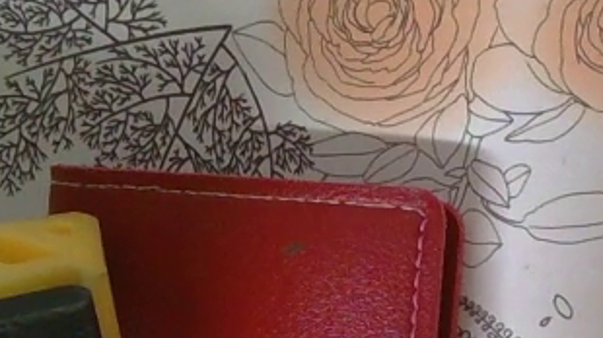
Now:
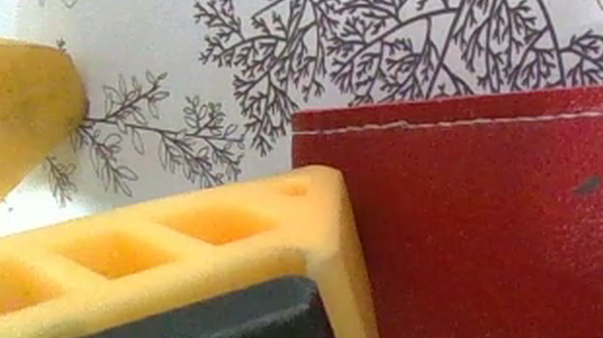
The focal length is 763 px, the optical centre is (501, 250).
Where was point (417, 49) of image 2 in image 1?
[157, 121]
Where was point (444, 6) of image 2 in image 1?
[180, 91]
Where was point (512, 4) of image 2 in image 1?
[234, 96]
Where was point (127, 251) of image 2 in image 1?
out of view
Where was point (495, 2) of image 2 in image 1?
[220, 93]
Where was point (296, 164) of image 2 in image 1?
[56, 208]
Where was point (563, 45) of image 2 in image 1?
[270, 129]
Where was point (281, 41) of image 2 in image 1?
[33, 101]
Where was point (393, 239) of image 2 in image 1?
[133, 267]
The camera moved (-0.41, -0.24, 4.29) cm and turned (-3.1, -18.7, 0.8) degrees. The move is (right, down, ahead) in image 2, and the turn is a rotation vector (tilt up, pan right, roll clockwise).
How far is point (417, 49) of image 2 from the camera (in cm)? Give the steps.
Match in image 1: (157, 121)
Lens distortion: small
Without the rotation = (157, 121) rotated by (3.1, 18.7, -0.8) degrees = (423, 93)
Parallax in y = 93 - 49 = 44 px
Pixels from centre = 93 - 250 = -157 px
Depth = (focal length × move down - pixels from centre × move ahead) / parallax = (763 × (-0.24) - (-157) × 4.29) / 44 = (-183.12 - (-673.53)) / 44 = 490.41 / 44 = 11.1 cm
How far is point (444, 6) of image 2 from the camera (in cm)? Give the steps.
Match in image 1: (180, 91)
Lens distortion: small
Without the rotation = (180, 91) rotated by (3.1, 18.7, -0.8) degrees = (442, 64)
Parallax in y = 64 - 6 = 58 px
Pixels from centre = 64 - 250 = -186 px
Depth = (focal length × move down - pixels from centre × move ahead) / parallax = (763 × (-0.24) - (-186) × 4.29) / 58 = (-183.12 - (-797.94)) / 58 = 614.82 / 58 = 10.6 cm
